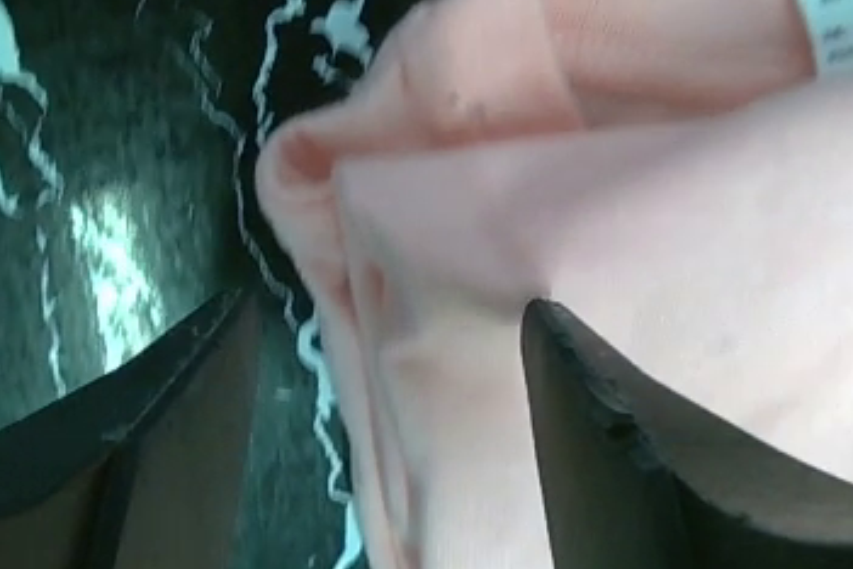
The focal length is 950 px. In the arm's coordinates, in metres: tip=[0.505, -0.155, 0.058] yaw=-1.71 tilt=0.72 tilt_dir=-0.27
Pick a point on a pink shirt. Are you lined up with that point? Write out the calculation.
Pink shirt: pixel (764, 239)
Going straight down, the gripper lands at: (385, 308)
Offset right in the image ~ 0.062 m
Offset up in the image ~ 0.013 m
Image right, in the arm's axes = (cos(yaw), sin(yaw)) = (cos(-1.71), sin(-1.71)) = (-0.139, -0.990)
Image up, in the arm's axes = (-sin(yaw), cos(yaw)) = (0.990, -0.139)
Move = offset right * image right + offset up * image up = 0.062 * (-0.139, -0.990) + 0.013 * (0.990, -0.139) = (0.004, -0.063) m
New position = tip + move = (0.505, -0.155) + (0.004, -0.063) = (0.509, -0.218) m
Length of the move = sqrt(0.004**2 + (-0.063)**2) = 0.063 m
Lined up (within 0.02 m)? 0.063 >= 0.02, so no
